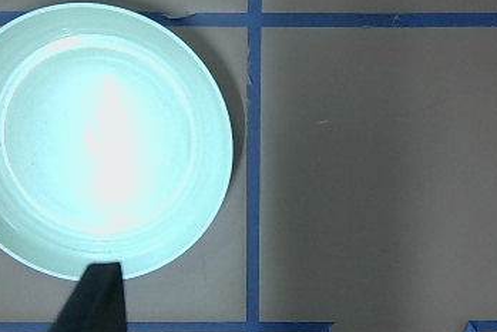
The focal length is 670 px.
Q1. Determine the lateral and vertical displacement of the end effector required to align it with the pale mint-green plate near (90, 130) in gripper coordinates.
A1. Left 149mm; down 35mm

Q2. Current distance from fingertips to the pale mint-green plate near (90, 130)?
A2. Approximately 343mm

